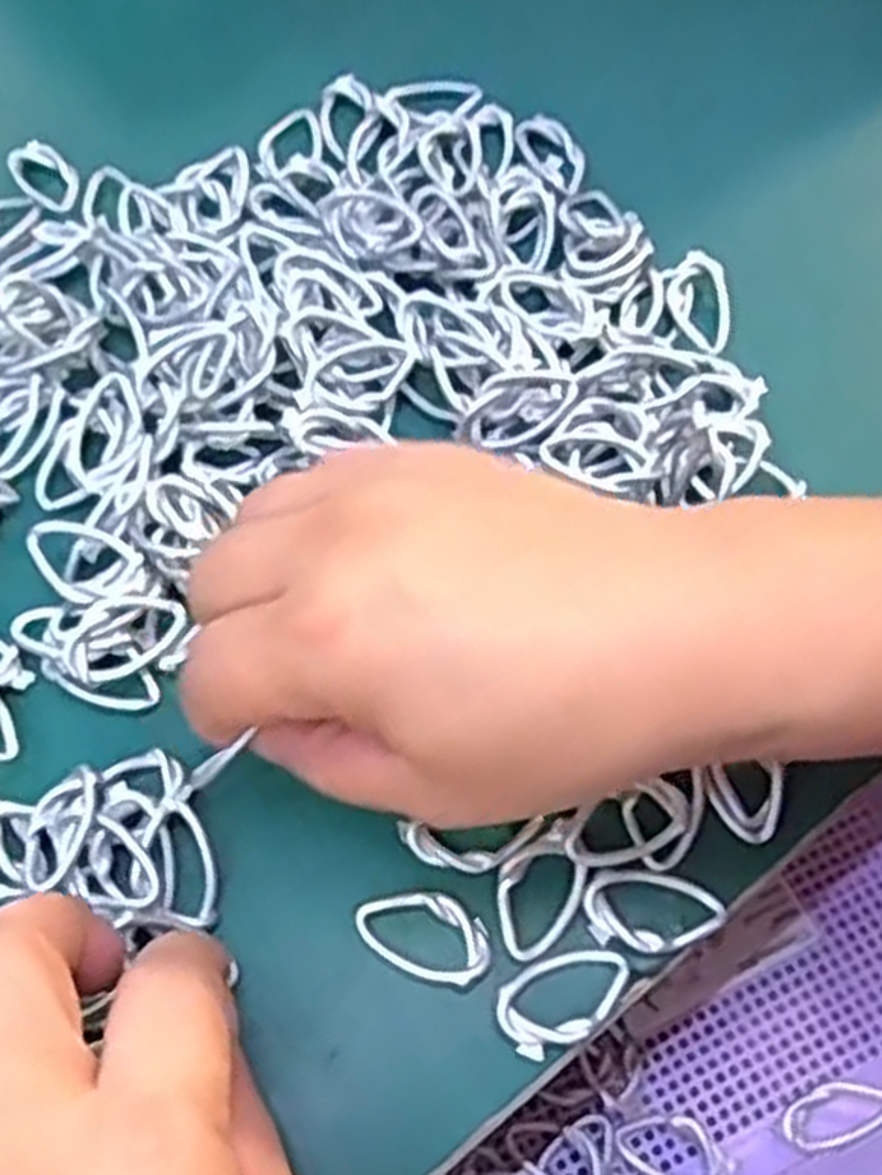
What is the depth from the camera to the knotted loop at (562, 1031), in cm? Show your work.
Edge pixels: (501, 1031), (628, 967)
Actual span across the view ≈ 3.2 cm
Apparent span = √((628 − 501)² + (1031 − 967)²) = 142 px
Focal length ≈ 1170 px
Depth = focal length × actual span ÷ apparent span = 1170 × 3.2 ÷ 142 = 26.4 cm
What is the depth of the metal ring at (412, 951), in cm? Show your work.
Edge pixels: (360, 905), (488, 970)
Actual span across the view ≈ 3.3 cm
Apparent span = √((488 − 360)² + (970 − 905)²) = 144 px
Depth = focal length × actual span ÷ apparent span = 1170 × 3.3 ÷ 144 = 26.8 cm
